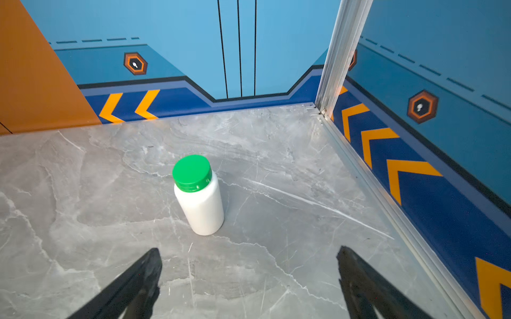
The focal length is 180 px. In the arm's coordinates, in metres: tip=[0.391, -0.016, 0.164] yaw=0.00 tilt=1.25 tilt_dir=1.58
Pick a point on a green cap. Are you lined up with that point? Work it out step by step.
Green cap: at (192, 171)
Spot straight below the gripper: (250, 304)
Gap right in the picture ~ -0.058 m
Gap up in the picture ~ 0.091 m
Picture right, in the arm's axes = (cos(yaw), sin(yaw)) = (cos(0.00), sin(0.00)) = (1.000, 0.000)
Picture up, in the arm's axes = (-sin(yaw), cos(yaw)) = (0.000, 1.000)
Move = gap right * picture right + gap up * picture up = -0.058 * (1.000, 0.000) + 0.091 * (0.000, 1.000) = (-0.058, 0.091) m
Goal = tip + move = (0.391, -0.016) + (-0.058, 0.091) = (0.333, 0.075) m
Distance to move = sqrt((-0.058)**2 + 0.091**2) = 0.108 m
Lined up (within 0.02 m)? 0.108 >= 0.02, so no
